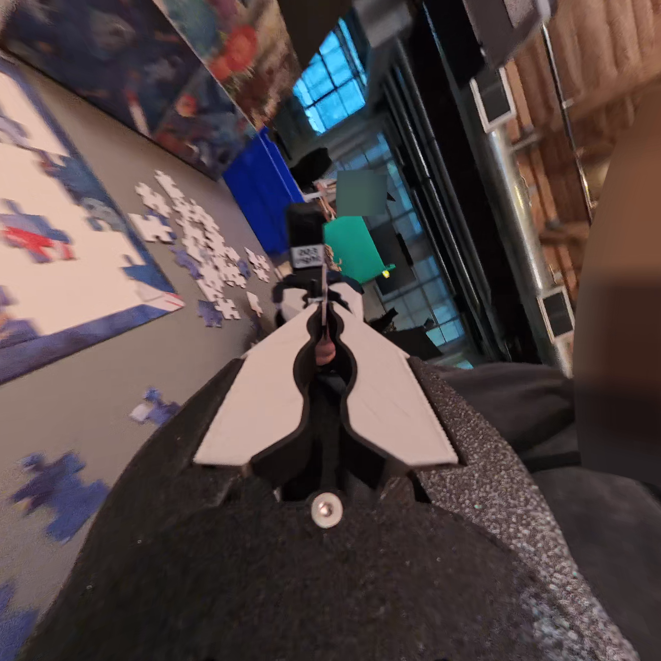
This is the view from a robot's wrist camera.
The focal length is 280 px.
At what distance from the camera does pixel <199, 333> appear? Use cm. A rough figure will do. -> around 28 centimetres
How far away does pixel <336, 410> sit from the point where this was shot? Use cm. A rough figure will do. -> around 48 centimetres
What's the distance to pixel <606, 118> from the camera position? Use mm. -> around 2570 millimetres
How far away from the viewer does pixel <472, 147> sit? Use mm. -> around 3330 millimetres
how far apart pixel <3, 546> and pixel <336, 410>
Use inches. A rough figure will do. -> around 16 inches
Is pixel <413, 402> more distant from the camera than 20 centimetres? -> no
